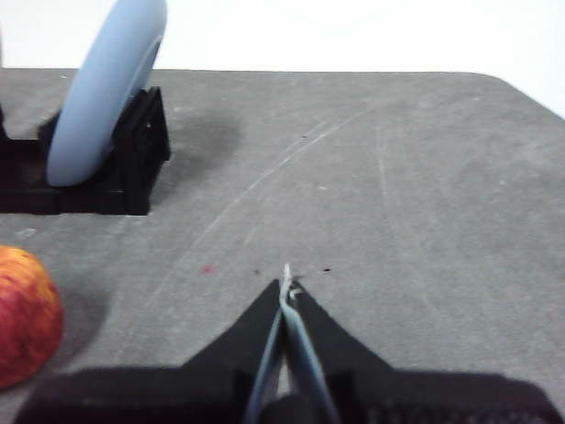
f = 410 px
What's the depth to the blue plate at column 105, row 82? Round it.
approx. 28 cm
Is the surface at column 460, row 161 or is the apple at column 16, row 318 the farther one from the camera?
the surface at column 460, row 161
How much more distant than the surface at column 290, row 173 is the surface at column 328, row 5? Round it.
approx. 25 cm
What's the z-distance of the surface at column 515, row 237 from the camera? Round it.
approx. 35 cm
